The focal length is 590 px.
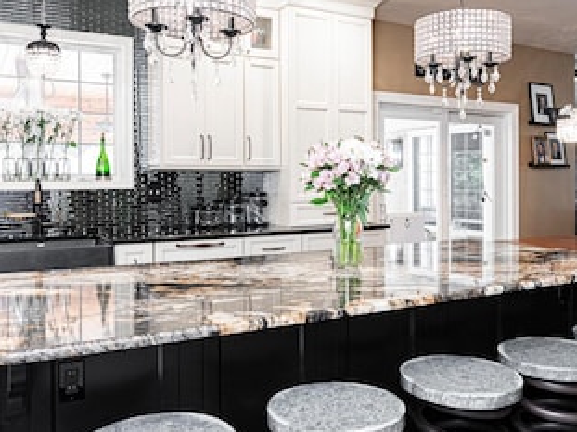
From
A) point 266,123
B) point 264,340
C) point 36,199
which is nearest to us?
point 264,340

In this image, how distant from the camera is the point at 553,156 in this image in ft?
22.4

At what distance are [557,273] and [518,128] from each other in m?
4.53

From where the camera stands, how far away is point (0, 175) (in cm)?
384

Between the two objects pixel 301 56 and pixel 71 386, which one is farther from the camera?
pixel 301 56

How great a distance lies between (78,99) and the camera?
13.6ft

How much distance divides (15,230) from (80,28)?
1.48 m

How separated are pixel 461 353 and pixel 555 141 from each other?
16.6ft

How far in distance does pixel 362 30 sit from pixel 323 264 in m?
3.00

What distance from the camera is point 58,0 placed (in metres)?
4.00

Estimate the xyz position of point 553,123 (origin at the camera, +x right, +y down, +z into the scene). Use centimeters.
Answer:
(285, -100, 678)

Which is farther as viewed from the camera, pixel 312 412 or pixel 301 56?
pixel 301 56

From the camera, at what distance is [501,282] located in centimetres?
210

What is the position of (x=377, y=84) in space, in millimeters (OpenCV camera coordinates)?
(774, -1171, 5442)

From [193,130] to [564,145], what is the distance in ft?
15.2

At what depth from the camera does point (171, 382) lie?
5.78ft

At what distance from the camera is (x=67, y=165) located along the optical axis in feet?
13.3

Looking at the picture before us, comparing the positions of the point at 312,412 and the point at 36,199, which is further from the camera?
the point at 36,199

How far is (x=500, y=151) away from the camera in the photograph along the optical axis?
21.3 feet

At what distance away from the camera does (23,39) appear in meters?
3.87

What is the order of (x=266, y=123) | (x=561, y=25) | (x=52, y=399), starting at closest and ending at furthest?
(x=52, y=399), (x=266, y=123), (x=561, y=25)

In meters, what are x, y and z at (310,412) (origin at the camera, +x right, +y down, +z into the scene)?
(0.06, 0.53, 1.58)

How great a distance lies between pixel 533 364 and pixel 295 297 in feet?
2.84
